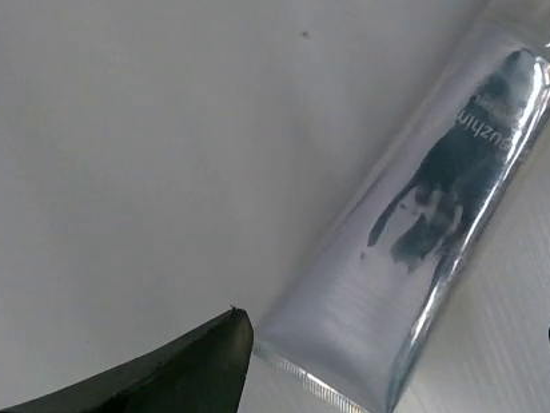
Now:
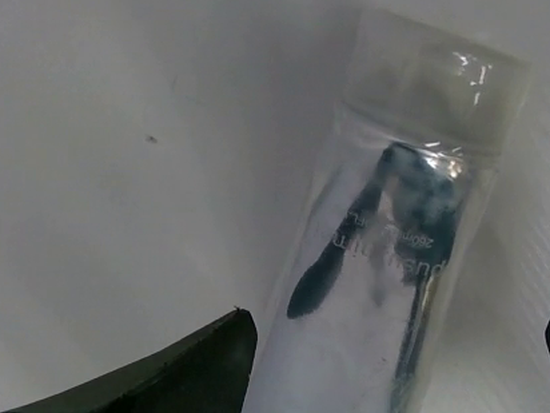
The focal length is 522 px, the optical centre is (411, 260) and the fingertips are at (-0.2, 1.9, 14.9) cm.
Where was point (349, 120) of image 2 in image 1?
[489, 30]
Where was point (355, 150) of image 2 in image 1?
[491, 48]
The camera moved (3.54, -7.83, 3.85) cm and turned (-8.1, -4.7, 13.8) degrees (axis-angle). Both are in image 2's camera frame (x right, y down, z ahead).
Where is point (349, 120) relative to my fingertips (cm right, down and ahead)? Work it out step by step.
Same point in image 1: (489, 30)
Lens distortion: small
Corrected for the turn = (489, 30) rotated by (8.1, 4.7, -13.8) degrees = (469, -86)
Parallax in y = -86 - 120 = -206 px
Pixels from centre = -86 - 260 = -346 px
Depth = (focal length * move down - pixels from centre * move ahead) / parallax = (522 * (-7.83) - (-346) * 3.85) / (-206) = (-4087.26 - (-1332.1)) / (-206) = -2755.16 / (-206) = 13.4 cm
Right of the camera = (x - centre x) * depth / focal length = (349 - 411) * 13.4 / 522 = -1.6 cm
Down from the camera = (y - centre y) * depth / focal length = (120 - 260) * 13.4 / 522 = -3.6 cm
From the fingertips = (right, down, depth) - fingertips = (-1.6, -3.6, 13.4) - (-0.2, 1.9, 14.9) = (-1.4, -5.5, -1.5) cm
Between the fingers? no
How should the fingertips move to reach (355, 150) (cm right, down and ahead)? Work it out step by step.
Same point in image 1: (491, 48)
Lens distortion: small
Corrected for the turn = (491, 48) rotated by (8.1, 4.7, -13.8) degrees = (475, -67)
Parallax in y = -67 - 150 = -217 px
Pixels from centre = -67 - 260 = -327 px
Depth = (focal length * move down - pixels from centre * move ahead) / parallax = (522 * (-7.83) - (-327) * 3.85) / (-217) = (-4087.26 - (-1258.95)) / (-217) = -2828.31 / (-217) = 13.0 cm
Right of the camera = (x - centre x) * depth / focal length = (355 - 411) * 13.0 / 522 = -1.4 cm
Down from the camera = (y - centre y) * depth / focal length = (150 - 260) * 13.0 / 522 = -2.7 cm
From the fingertips = (right, down, depth) - fingertips = (-1.4, -2.7, 13.0) - (-0.2, 1.9, 14.9) = (-1.2, -4.6, -1.9) cm
Between the fingers? no
